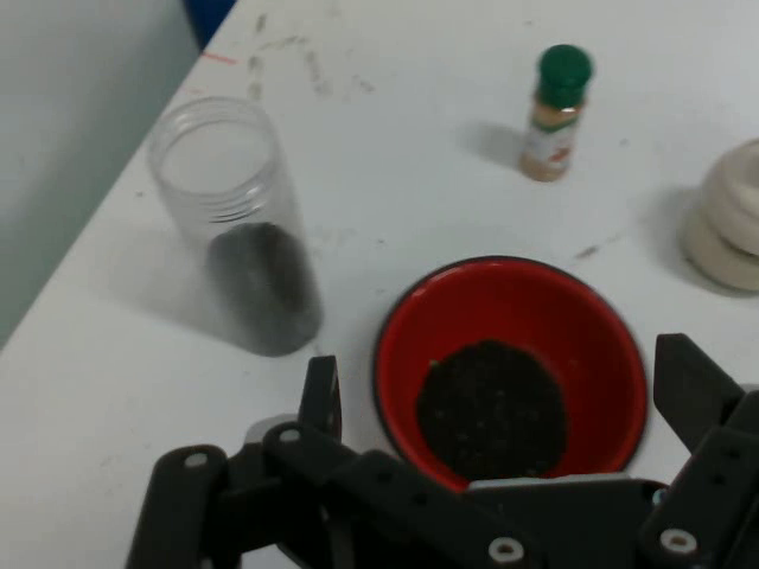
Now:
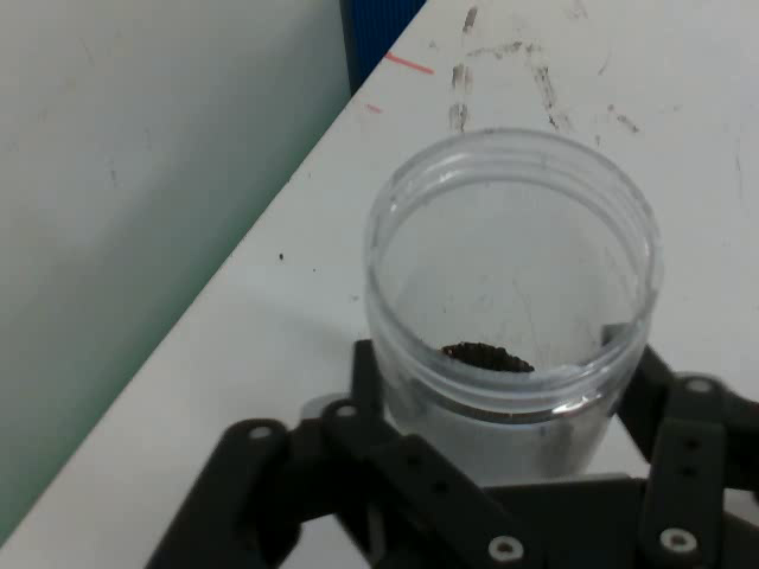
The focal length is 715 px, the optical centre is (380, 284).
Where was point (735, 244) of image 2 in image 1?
[428, 156]
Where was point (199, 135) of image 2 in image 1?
[82, 125]
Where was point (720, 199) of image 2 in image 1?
[421, 129]
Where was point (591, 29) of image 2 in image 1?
[343, 22]
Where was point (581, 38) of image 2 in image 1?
[337, 30]
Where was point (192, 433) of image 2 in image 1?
[91, 309]
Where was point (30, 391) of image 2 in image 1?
out of view
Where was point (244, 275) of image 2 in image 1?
[115, 211]
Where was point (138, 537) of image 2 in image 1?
[63, 370]
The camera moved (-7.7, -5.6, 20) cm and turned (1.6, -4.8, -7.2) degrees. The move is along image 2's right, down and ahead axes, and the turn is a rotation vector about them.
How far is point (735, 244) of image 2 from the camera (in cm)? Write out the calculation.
In image 1: (428, 156)
Lens distortion: small
Corrected for the turn = (428, 156) rotated by (-1.6, 4.8, 7.2) degrees = (503, 186)
Disparity in x = 503 - 735 = -232 px
Pixels from centre = 503 - 380 = 123 px
Depth = (focal length * move right - pixels from centre * move ahead) / disparity = (715 * (-7.7) - 123 * 20) / (-232) = (-5505.5 - 2460) / (-232) = -7965.5 / (-232) = 34.3 cm
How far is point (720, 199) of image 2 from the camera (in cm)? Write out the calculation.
In image 1: (421, 129)
Lens distortion: small
Corrected for the turn = (421, 129) rotated by (-1.6, 4.8, 7.2) degrees = (499, 159)
Disparity in x = 499 - 720 = -221 px
Pixels from centre = 499 - 380 = 119 px
Depth = (focal length * move right - pixels from centre * move ahead) / disparity = (715 * (-7.7) - 119 * 20) / (-221) = (-5505.5 - 2380) / (-221) = -7885.5 / (-221) = 35.7 cm
